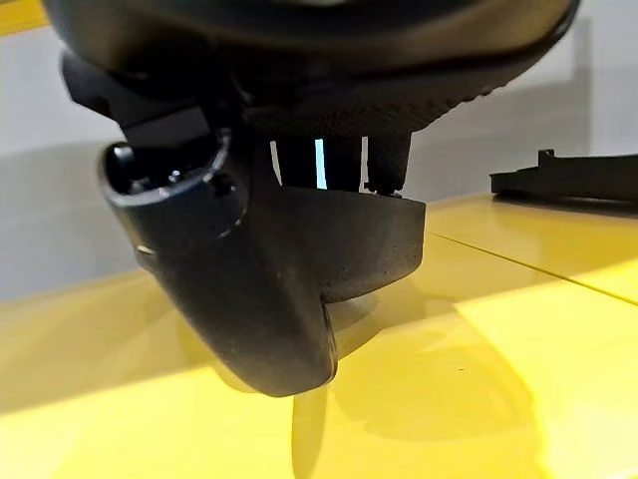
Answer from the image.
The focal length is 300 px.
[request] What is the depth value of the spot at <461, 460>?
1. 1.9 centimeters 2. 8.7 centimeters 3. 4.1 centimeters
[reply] 2.
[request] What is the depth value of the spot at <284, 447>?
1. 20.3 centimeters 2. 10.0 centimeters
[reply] 2.
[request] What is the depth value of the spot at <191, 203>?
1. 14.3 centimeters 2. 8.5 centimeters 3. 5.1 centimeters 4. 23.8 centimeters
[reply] 3.
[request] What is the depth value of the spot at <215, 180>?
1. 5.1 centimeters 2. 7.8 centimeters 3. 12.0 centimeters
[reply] 1.
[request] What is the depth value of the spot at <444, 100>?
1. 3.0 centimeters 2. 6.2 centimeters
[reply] 2.
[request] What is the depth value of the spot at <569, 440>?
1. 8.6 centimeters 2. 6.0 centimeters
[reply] 1.
